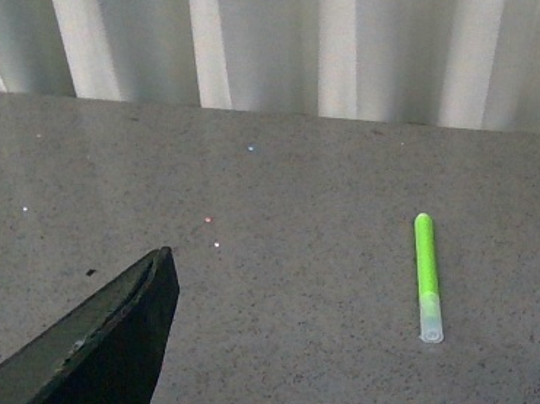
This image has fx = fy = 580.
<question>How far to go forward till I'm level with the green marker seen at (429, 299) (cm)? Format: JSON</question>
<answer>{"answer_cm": 24.6}</answer>
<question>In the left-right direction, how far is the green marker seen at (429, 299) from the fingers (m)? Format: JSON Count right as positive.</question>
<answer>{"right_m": 0.049}</answer>
